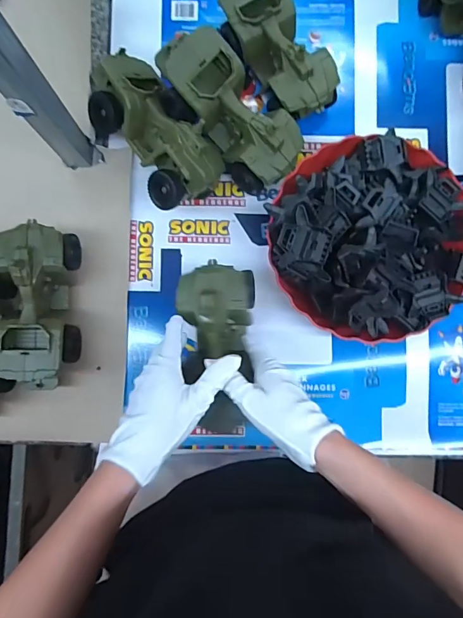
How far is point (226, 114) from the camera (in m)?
0.43
